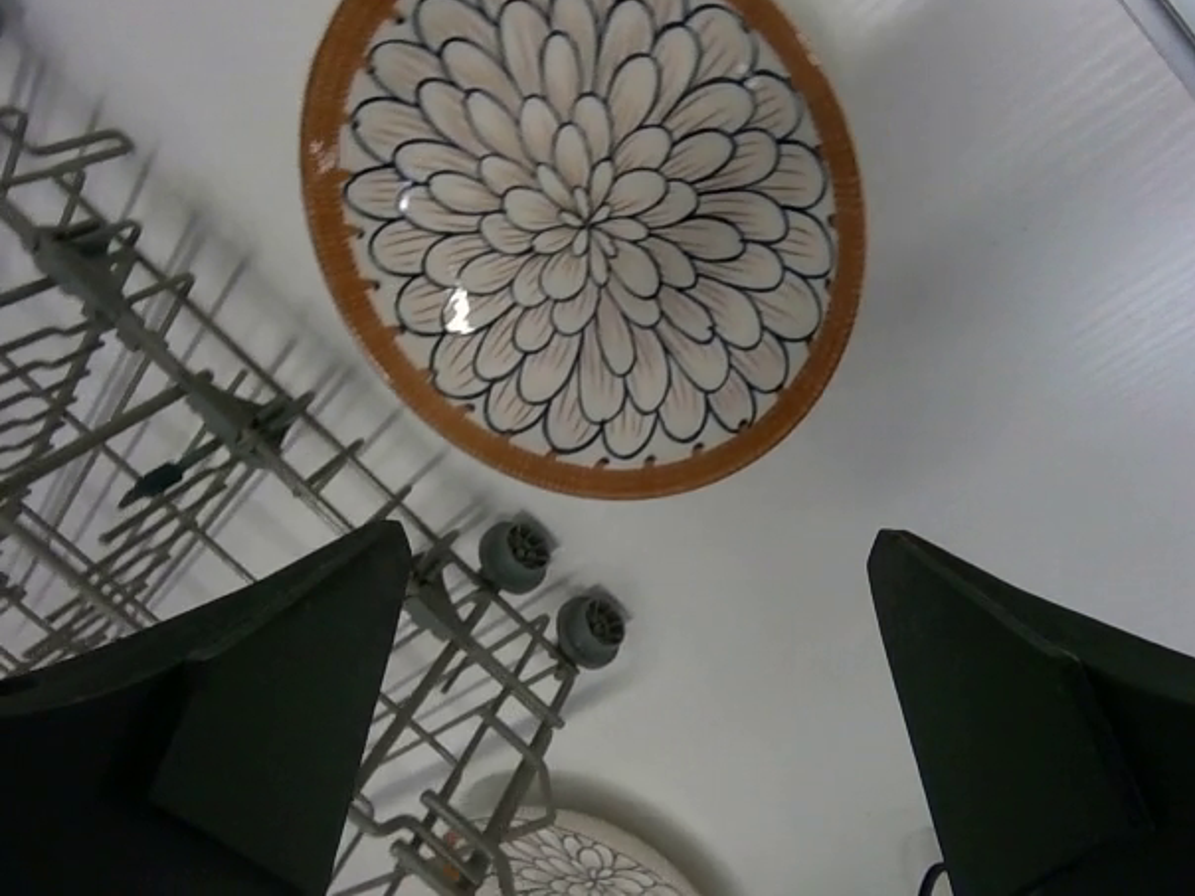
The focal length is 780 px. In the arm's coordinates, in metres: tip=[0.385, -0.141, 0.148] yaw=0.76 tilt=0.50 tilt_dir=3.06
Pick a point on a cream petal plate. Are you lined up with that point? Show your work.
Cream petal plate: at (582, 188)
Spot straight below the gripper: (781, 304)
Error right in the picture ~ -0.078 m
Error up in the picture ~ 0.033 m
Picture right, in the arm's axes = (cos(yaw), sin(yaw)) = (cos(0.76), sin(0.76)) = (0.725, 0.689)
Picture up, in the arm's axes = (-sin(yaw), cos(yaw)) = (-0.689, 0.725)
Move = error right * picture right + error up * picture up = -0.078 * (0.725, 0.689) + 0.033 * (-0.689, 0.725) = (-0.079, -0.030) m
Target = tip + move = (0.385, -0.141) + (-0.079, -0.030) = (0.306, -0.171) m
Distance to move = sqrt((-0.079)**2 + (-0.030)**2) = 0.085 m
Lined up (within 0.02 m)? 0.085 >= 0.02, so no
